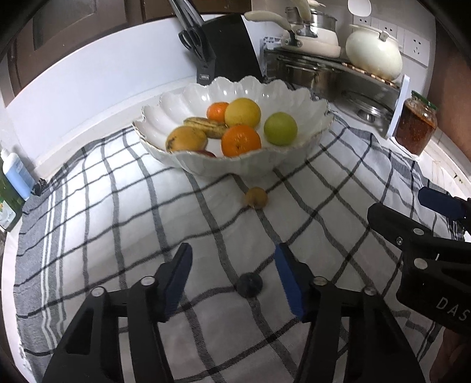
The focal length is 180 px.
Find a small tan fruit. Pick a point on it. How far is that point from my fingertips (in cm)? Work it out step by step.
Where the fingertips would meet: pixel (233, 247), depth ≈ 13.1 cm
Small tan fruit: pixel (256, 198), depth ≈ 17.9 cm
Ahead = object depth - fingertip depth = 17.9 - 13.1 = 4.8 cm
Right of the fingertips ≈ 2.3 cm
Down from the fingertips ≈ -3.7 cm
Distance = √(ahead² + right² + down²) = √(4.8² + 2.3² + (-3.7)²) = 6.5 cm
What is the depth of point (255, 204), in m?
0.180
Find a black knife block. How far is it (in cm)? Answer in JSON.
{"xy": [227, 50], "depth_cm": 29.1}
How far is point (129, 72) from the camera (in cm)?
29.8
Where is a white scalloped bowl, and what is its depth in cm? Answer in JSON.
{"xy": [306, 115], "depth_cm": 25.6}
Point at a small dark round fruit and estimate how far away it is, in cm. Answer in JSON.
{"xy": [249, 284], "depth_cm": 13.0}
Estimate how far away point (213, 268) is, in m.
0.151
